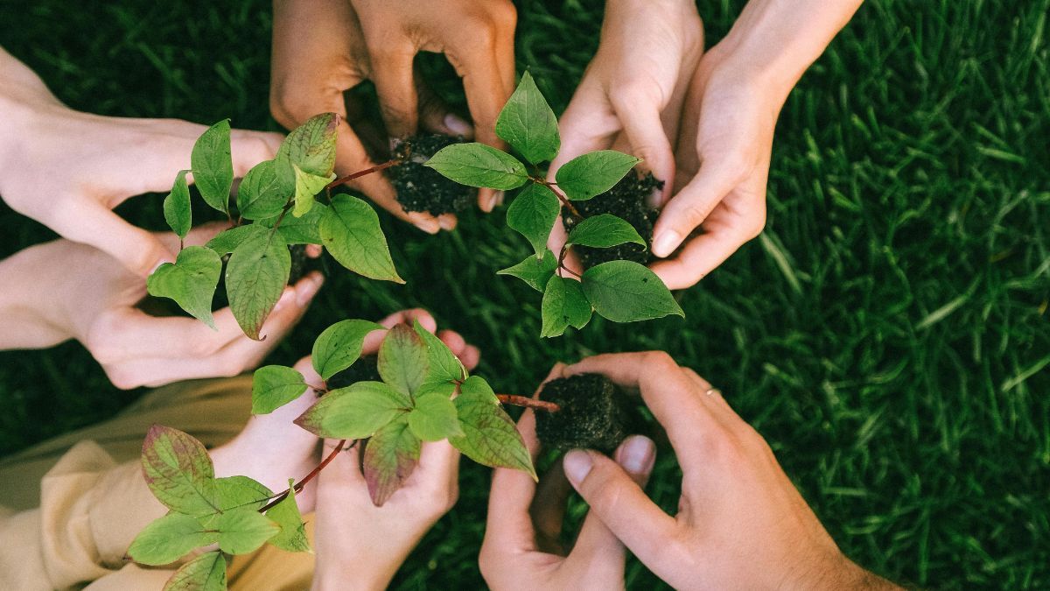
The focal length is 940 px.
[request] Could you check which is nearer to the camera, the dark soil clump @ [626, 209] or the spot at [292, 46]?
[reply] The dark soil clump @ [626, 209].
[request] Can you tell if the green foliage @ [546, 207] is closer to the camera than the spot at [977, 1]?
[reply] Yes.
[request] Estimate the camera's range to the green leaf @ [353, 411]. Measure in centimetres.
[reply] Approximately 39.9 centimetres.
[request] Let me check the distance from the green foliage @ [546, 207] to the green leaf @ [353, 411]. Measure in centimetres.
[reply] Approximately 12.6 centimetres.
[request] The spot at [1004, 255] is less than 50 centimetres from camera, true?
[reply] No.
